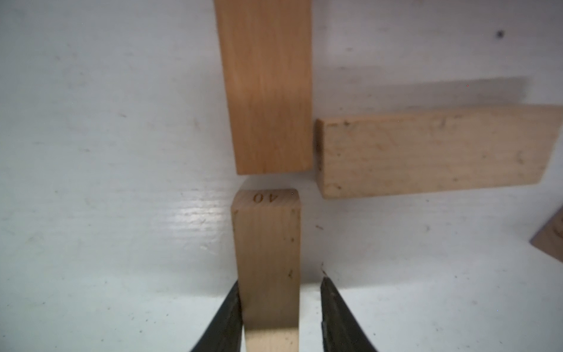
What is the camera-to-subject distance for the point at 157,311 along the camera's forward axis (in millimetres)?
98

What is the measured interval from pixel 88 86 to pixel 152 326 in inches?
4.20

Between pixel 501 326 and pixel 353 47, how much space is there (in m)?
0.155

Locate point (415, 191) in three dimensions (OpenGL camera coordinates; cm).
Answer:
(4.2, -0.5, -6.3)

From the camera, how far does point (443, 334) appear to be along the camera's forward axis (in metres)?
0.109

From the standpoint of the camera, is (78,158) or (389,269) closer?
(78,158)

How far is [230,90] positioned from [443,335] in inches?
6.14

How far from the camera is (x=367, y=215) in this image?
0.272ft

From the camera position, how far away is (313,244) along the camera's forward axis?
3.41 inches

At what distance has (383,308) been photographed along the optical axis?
0.101m

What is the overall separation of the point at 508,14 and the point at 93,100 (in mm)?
132

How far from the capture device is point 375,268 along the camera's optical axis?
9.2 cm

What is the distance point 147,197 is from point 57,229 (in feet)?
0.136

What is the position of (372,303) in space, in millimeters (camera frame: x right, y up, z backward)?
(45, -59, -99)

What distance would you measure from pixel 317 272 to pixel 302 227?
0.025m

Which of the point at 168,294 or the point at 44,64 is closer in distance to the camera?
the point at 44,64

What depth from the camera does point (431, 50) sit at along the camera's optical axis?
0.204 feet

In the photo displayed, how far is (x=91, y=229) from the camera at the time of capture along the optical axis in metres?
0.080

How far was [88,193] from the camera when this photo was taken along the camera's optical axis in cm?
7.5

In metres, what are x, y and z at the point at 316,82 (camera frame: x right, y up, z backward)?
(0.011, 0.028, -0.064)
